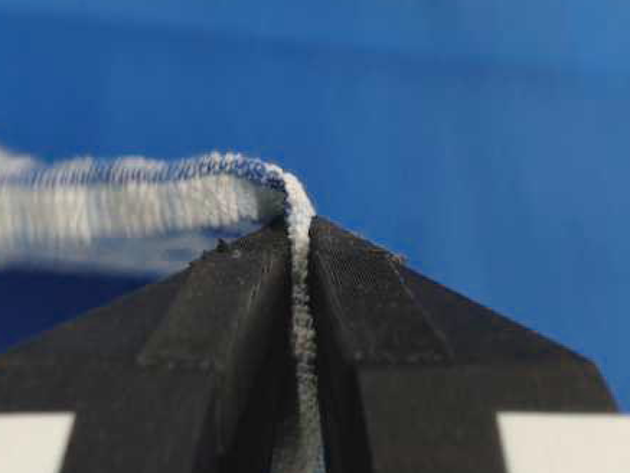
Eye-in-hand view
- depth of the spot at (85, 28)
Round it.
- Approximately 33 cm
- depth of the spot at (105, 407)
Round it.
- Approximately 9 cm
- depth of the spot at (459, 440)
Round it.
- Approximately 9 cm
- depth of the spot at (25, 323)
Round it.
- Approximately 29 cm
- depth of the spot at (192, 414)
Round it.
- Approximately 9 cm
